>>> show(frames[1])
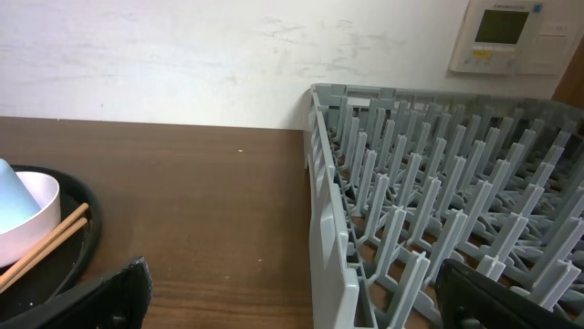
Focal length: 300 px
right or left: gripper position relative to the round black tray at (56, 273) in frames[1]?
right
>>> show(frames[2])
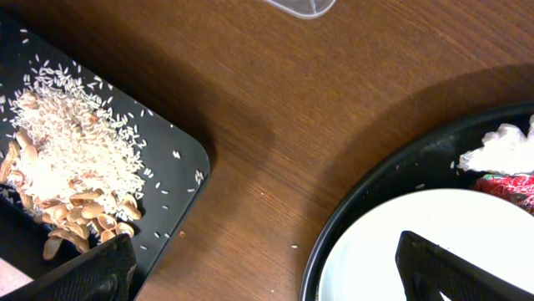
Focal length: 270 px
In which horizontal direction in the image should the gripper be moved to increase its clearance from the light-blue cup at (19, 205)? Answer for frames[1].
right
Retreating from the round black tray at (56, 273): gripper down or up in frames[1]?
up
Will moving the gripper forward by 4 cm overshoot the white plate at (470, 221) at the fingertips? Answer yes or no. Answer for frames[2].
no
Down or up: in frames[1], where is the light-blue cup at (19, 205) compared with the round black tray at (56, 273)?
up
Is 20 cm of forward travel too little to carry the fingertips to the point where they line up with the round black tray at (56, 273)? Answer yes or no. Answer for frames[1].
no
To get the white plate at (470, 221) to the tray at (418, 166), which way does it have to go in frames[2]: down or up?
up
